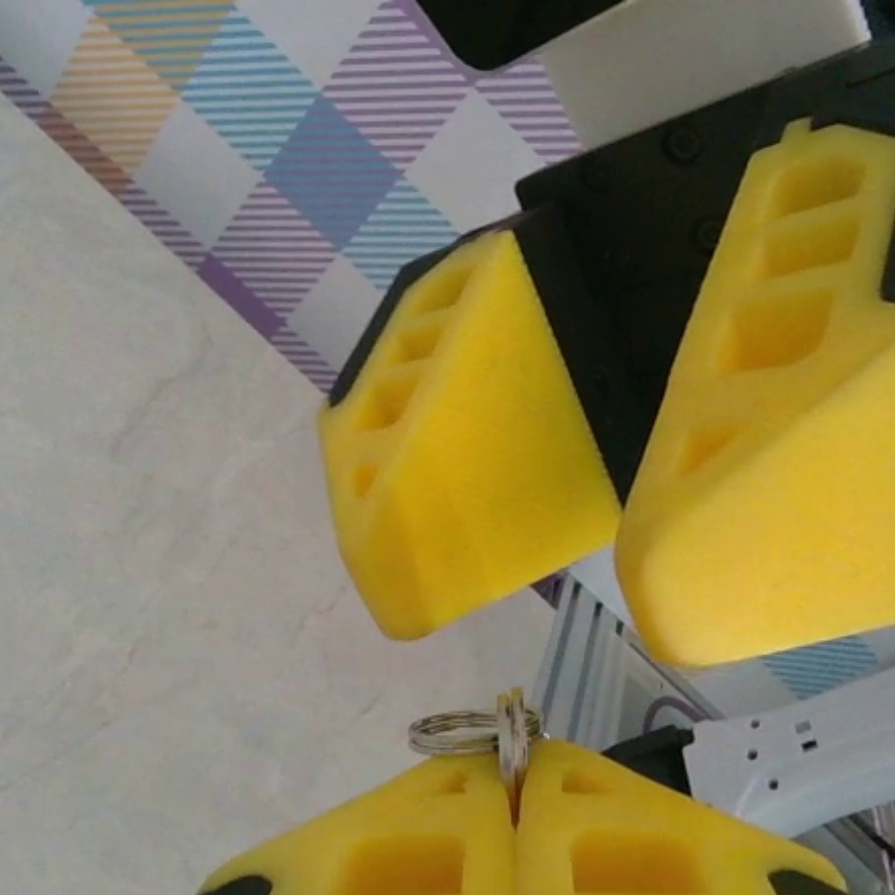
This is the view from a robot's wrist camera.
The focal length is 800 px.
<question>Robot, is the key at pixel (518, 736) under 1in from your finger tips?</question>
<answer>Yes</answer>
